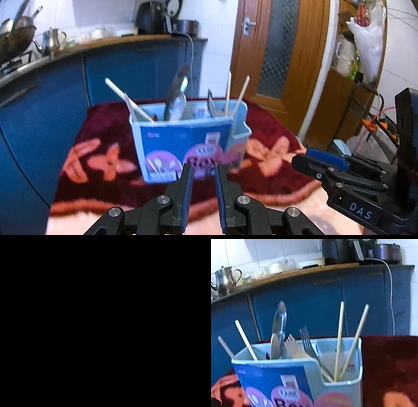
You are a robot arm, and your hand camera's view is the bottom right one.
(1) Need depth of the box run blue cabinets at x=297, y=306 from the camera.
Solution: 32.3 inches
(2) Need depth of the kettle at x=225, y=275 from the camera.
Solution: 38.4 inches
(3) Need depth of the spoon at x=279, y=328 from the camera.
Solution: 11.0 inches
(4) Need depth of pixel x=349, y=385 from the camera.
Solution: 8.6 inches
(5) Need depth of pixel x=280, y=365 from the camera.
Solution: 8.6 inches
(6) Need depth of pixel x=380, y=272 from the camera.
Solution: 44.0 inches
